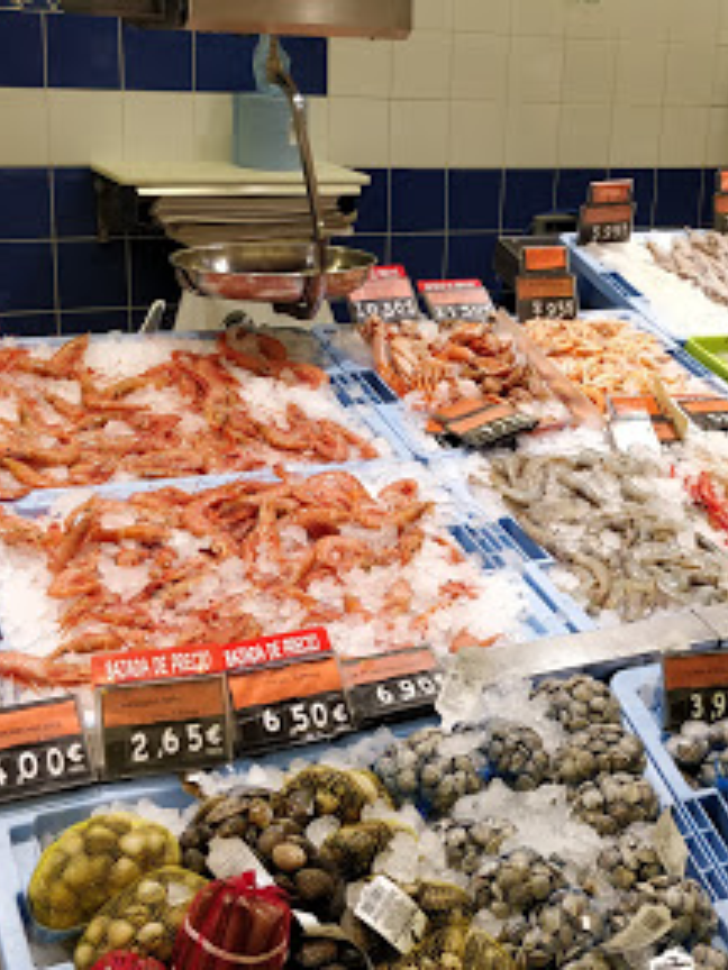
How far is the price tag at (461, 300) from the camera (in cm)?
358.3
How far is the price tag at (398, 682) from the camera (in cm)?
191.5
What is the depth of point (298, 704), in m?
1.812
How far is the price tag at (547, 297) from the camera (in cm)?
380.9
